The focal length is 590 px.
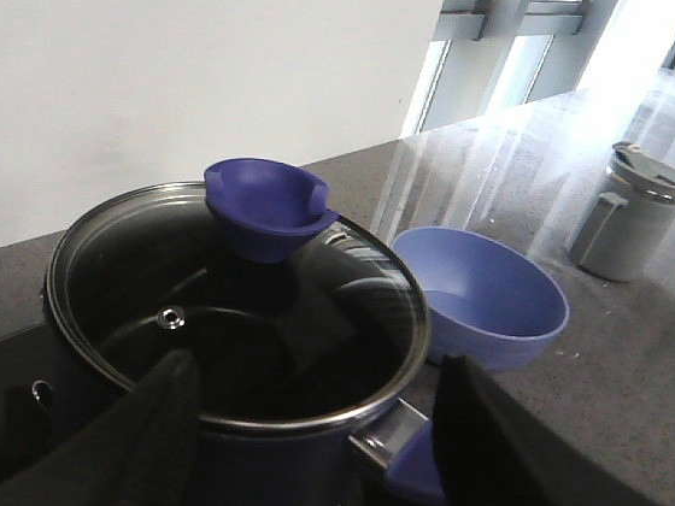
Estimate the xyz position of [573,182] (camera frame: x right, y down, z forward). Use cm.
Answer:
(35.3, -10.6, 90.3)

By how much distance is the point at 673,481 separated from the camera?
0.44 meters

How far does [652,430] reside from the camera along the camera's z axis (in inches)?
19.06

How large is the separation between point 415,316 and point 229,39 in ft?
1.19

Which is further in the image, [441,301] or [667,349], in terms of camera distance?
[667,349]

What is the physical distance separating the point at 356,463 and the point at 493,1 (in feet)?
5.17

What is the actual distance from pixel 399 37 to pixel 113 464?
740 millimetres

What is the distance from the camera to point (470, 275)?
22.09 inches

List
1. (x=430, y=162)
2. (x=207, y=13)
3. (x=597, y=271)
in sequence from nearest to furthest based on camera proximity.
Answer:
(x=207, y=13), (x=597, y=271), (x=430, y=162)

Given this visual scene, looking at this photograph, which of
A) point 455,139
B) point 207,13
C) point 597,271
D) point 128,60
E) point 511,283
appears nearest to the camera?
point 128,60

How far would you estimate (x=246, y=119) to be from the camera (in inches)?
23.75

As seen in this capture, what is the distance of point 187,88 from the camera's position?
522 mm

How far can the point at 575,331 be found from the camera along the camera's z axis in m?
0.57

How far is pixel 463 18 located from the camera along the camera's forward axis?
155.0cm

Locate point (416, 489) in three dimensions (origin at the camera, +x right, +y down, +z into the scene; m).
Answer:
(0.028, 0.085, 0.220)

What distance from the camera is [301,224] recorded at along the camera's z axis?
253 mm

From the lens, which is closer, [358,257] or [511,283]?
[358,257]

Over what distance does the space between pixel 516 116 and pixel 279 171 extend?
37.60 inches

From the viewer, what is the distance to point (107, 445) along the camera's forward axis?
80 mm

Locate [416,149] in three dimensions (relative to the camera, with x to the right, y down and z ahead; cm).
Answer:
(11.4, -14.9, 85.8)

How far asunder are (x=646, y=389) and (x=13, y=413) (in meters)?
0.48

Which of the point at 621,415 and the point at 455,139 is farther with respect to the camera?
the point at 455,139

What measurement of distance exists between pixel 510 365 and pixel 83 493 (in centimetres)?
41.2
